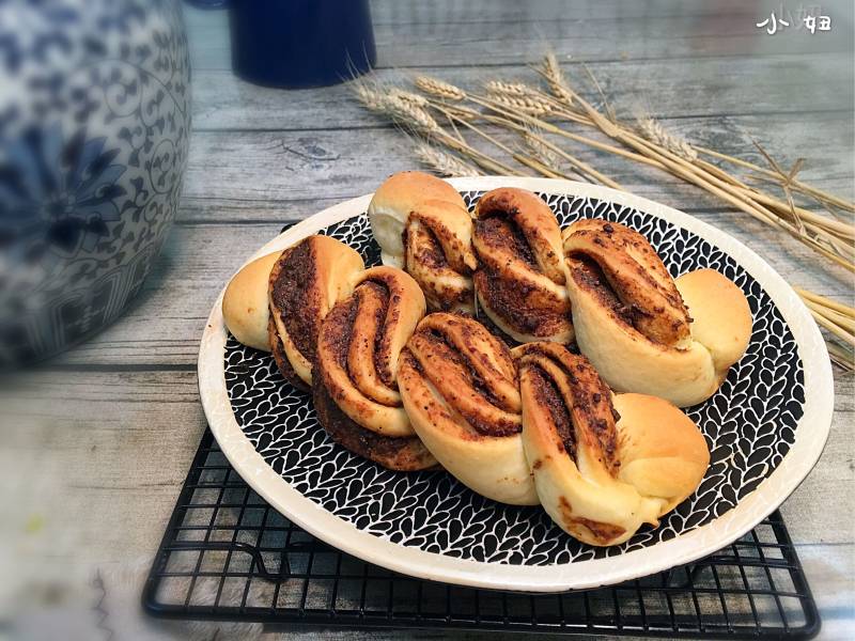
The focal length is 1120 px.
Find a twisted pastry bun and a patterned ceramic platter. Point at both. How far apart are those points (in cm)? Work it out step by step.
Twisted pastry bun: pixel (370, 369), depth ~ 50.7 cm
Patterned ceramic platter: pixel (507, 536), depth ~ 48.1 cm
Offset in the image plane ~ 9.3 cm
Depth offset = 50.7 - 48.1 = 2.6 cm
Total distance = sqrt(offset in the image plane**2 + depth offset**2) = sqrt(9.3**2 + 2.6**2) = 9.7 cm
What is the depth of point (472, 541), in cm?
48.0
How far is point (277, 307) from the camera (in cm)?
55.3
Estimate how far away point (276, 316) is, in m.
0.55
